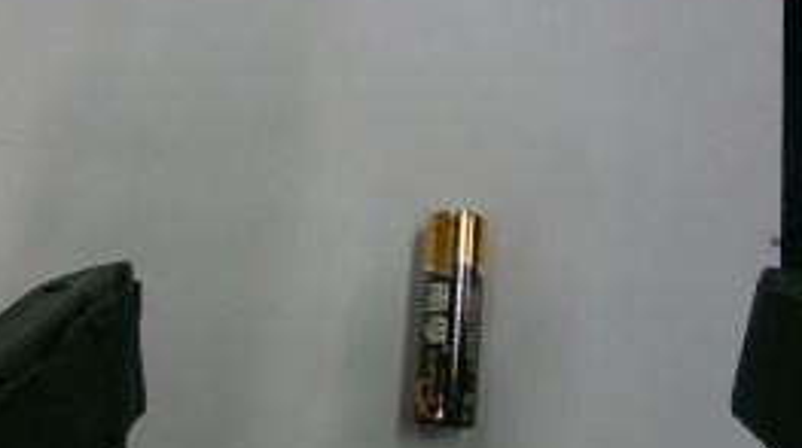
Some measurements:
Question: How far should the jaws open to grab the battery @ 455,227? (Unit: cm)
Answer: Around 1.3 cm

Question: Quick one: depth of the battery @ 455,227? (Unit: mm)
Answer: Around 154 mm

